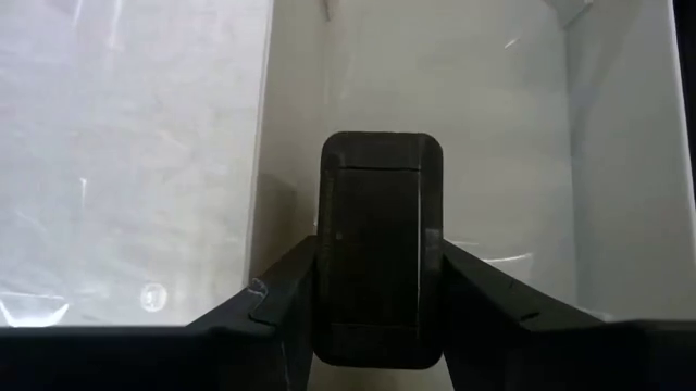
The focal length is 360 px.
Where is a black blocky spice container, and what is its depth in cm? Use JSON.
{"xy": [378, 244], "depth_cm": 8.5}
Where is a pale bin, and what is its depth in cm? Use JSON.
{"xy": [609, 163], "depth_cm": 15.0}
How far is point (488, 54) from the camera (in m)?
0.185
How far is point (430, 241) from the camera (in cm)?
8.5
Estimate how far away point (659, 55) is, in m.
0.129
